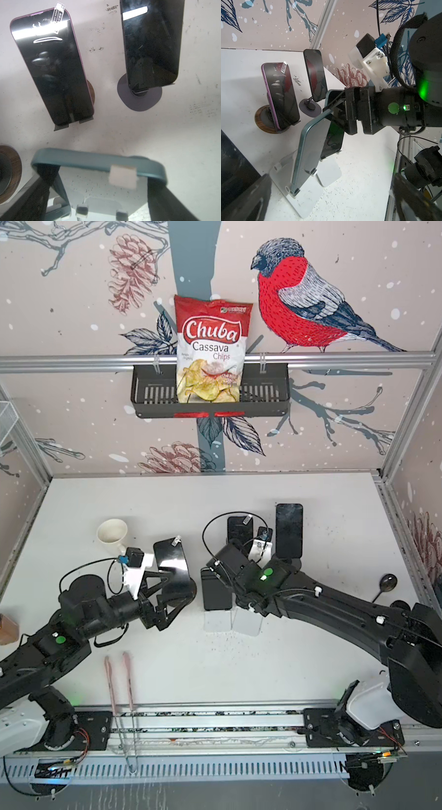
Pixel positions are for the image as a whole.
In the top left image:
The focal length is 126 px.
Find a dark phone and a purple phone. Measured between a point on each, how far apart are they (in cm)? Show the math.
Dark phone: at (150, 45), depth ≈ 15.9 cm
Purple phone: at (55, 70), depth ≈ 17.2 cm
Gap across the image ≈ 12.7 cm
Depth gap = 17.2 − 15.9 = 1.3 cm
Total distance = √(gap across the image² + depth gap²) = √(12.7² + 1.3²) = 12.8 cm
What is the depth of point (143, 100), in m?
0.245
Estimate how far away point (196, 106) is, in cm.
23.5
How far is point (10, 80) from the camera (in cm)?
28.1
